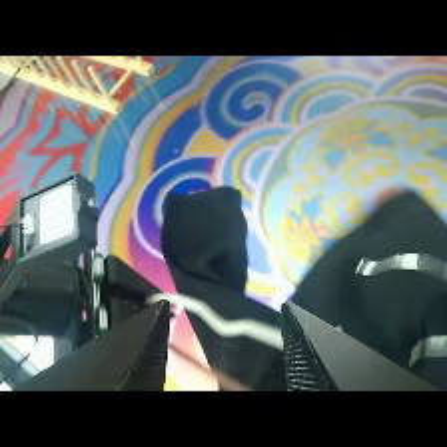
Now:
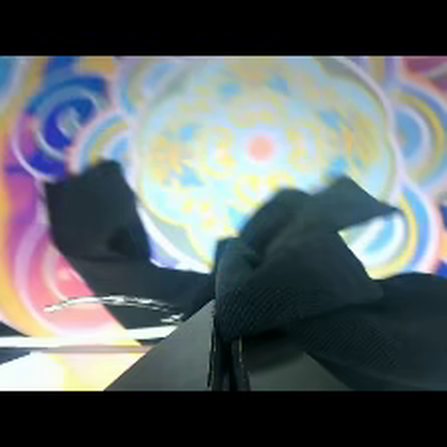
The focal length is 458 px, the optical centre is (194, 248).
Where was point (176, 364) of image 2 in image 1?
on the gripper
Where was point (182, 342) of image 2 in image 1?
on the gripper
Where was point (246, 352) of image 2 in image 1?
on the gripper
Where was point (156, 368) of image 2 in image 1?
on the gripper
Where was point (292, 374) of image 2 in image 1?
on the gripper
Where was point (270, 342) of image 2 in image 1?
on the gripper
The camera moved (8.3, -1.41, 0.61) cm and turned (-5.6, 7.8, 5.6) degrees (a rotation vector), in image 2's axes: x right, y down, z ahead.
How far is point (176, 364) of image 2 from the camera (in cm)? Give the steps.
Match in image 1: it moves with the camera, so can't triangulate
Depth by eye ≈ 11.2 cm
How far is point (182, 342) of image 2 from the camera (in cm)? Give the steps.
Match in image 1: it moves with the camera, so can't triangulate
Depth by eye ≈ 12.6 cm
